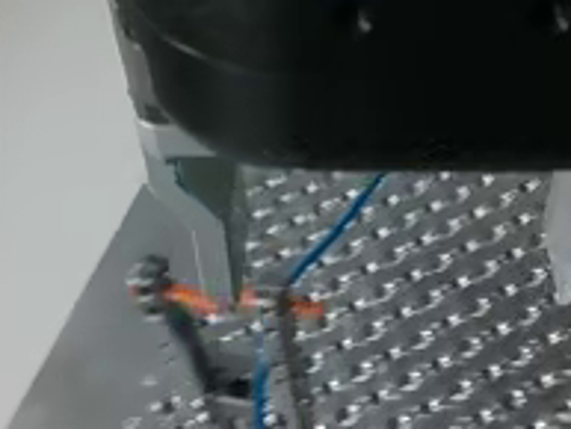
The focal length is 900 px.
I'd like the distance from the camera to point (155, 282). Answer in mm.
189mm
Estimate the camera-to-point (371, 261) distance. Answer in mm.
394mm
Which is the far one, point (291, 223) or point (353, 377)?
Point (291, 223)
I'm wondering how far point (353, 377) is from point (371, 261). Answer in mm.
57mm
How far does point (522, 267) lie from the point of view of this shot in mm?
380mm
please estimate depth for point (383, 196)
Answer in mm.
418mm
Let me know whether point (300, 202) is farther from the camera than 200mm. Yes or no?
Yes
